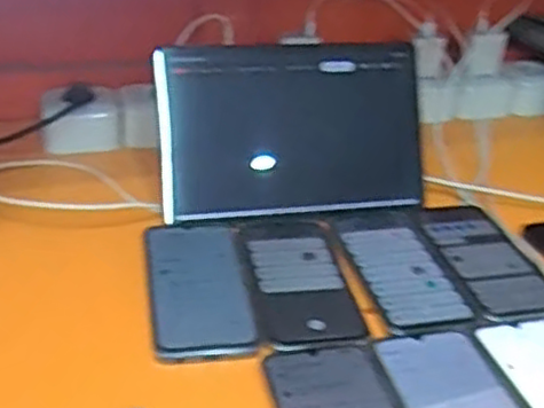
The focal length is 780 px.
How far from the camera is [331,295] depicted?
0.62 meters

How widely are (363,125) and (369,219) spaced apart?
0.09 metres

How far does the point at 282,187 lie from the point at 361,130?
0.09m

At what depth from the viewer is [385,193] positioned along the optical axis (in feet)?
2.49

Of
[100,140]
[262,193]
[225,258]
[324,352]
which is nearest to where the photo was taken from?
[324,352]

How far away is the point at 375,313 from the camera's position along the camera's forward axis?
23.91 inches

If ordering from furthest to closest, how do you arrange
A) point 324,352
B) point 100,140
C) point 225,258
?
point 100,140 > point 225,258 > point 324,352

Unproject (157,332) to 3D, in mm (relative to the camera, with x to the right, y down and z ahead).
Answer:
(-83, 94, 565)

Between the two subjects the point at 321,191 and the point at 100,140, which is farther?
the point at 100,140

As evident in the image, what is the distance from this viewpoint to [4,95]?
0.83m

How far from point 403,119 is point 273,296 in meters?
0.24

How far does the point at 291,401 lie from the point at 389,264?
0.19 metres

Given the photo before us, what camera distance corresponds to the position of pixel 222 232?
2.283 ft

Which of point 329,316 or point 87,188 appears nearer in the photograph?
point 329,316

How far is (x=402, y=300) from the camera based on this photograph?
2.030 feet

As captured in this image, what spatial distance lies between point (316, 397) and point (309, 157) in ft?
0.93

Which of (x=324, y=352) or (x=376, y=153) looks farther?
(x=376, y=153)

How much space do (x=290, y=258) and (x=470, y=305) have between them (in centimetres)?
15.2

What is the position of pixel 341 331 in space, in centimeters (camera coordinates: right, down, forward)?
(5.2, 9.6, 58.2)

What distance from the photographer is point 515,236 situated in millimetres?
723

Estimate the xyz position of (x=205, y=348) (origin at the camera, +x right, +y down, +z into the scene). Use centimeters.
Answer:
(-4.8, 10.4, 55.9)

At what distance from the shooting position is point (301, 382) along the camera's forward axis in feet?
1.75

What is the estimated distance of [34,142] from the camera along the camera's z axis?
2.673 ft
